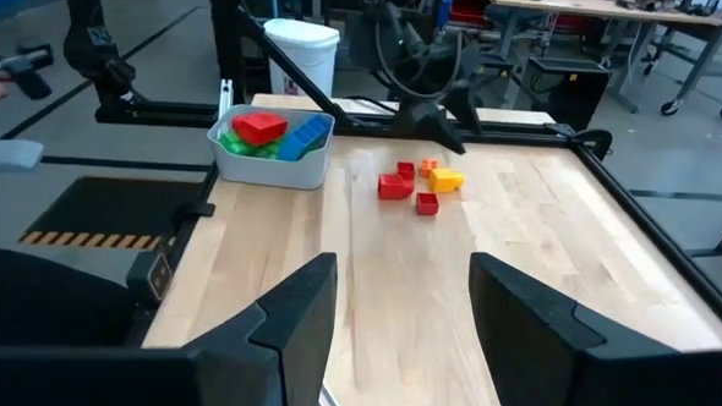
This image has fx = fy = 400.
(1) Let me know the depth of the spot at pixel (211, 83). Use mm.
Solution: 2997 mm or so.
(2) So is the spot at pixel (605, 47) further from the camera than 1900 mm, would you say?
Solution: yes
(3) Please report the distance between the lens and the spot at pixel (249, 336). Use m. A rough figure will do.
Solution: Around 0.06 m.
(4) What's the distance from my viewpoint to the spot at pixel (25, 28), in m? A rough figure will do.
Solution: The camera is 3.52 m from the spot at pixel (25, 28).
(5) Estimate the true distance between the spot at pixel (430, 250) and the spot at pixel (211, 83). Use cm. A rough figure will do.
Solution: approx 288 cm
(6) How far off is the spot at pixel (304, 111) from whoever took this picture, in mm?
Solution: About 716 mm from the camera.
